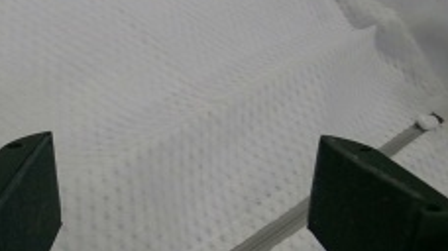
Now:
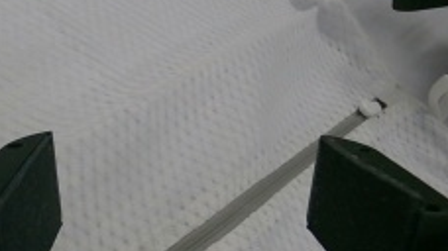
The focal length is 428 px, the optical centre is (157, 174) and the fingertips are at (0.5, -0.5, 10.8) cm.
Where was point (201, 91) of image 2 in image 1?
[273, 98]
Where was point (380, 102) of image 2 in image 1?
[437, 116]
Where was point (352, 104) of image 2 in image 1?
[410, 118]
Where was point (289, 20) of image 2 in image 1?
[348, 38]
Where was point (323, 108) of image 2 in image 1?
[382, 120]
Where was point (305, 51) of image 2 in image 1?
[364, 67]
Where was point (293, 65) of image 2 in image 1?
[354, 79]
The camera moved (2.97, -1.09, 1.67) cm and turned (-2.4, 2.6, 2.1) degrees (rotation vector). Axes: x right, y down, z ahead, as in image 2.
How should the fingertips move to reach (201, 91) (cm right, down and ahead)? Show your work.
In image 1: (273, 98)
Lens distortion: small
With the camera's turn undone = (273, 98) rotated by (2.4, -2.6, -2.1) degrees = (250, 76)
Parallax in x = 250 − 201 = 49 px
Pixels from centre = 250 − 157 = 93 px
Depth = (focal length × move right − pixels from centre × move ahead) ÷ parallax = (428 × 2.97 − 93 × 1.67) ÷ 49 = (1271.16 − 155.31) ÷ 49 = 1115.85 ÷ 49 = 22.8 cm
Right of the camera = (x − centre x) × depth ÷ focal length = (201 − 157) × 22.8 ÷ 428 = 2.3 cm
Down from the camera = (y − centre y) × depth ÷ focal length = (91 − 174) × 22.8 ÷ 428 = -4.4 cm
Offset = (right, down, depth) − fingertips = (2.3, -4.4, 22.8) − (0.5, -0.5, 10.8) = (1.8, -3.9, 12.0) cm
Between the fingers? no
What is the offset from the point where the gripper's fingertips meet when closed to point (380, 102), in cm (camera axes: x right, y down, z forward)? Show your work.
In image 1: (437, 116)
Lens distortion: small
With the camera's turn undone = (437, 116) rotated by (2.4, -2.6, -2.1) degrees = (409, 90)
Parallax in x = 409 − 380 = 29 px
Pixels from centre = 409 − 157 = 252 px
Depth = (focal length × move right − pixels from centre × move ahead) ÷ parallax = (428 × 2.97 − 252 × 1.67) ÷ 29 = (1271.16 − 420.84) ÷ 29 = 850.32 ÷ 29 = 29.3 cm
Right of the camera ≈ 15.4 cm
Down from the camera ≈ -5.0 cm
Offset = (right, down, depth) − fingertips = (15.4, -5.0, 29.3) − (0.5, -0.5, 10.8) = (14.9, -4.5, 18.5) cm
Between the fingers? no
